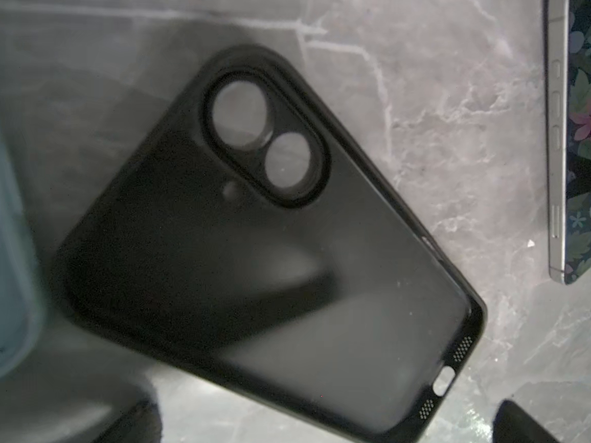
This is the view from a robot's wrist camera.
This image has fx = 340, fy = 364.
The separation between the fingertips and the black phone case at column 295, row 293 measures 37 millimetres.
